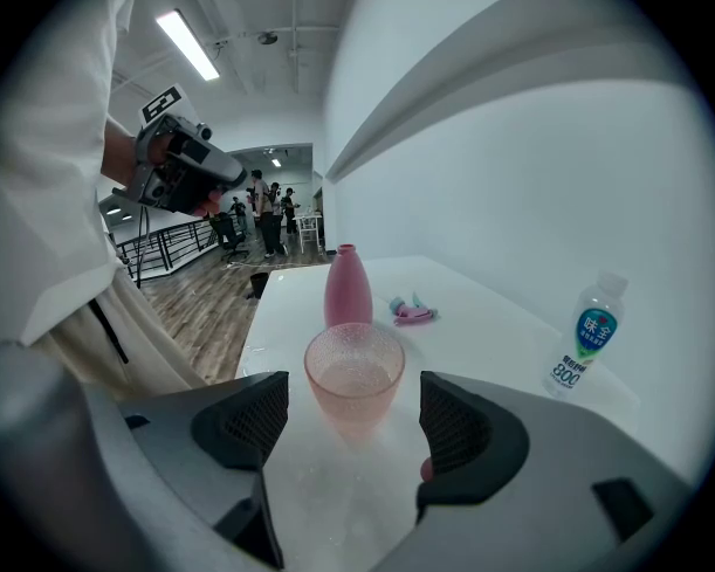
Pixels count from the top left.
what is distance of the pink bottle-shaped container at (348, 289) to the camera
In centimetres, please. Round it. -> Roughly 25 centimetres.
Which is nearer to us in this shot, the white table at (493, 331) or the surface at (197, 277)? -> The white table at (493, 331) is nearer the lens.
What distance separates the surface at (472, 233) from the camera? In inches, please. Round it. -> About 20 inches from the camera.
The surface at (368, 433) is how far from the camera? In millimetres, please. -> Depth: 155 millimetres.
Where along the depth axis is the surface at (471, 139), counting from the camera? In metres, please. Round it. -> I'd estimate 0.42 metres.
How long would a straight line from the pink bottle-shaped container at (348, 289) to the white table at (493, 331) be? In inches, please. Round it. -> Looks like 11 inches.
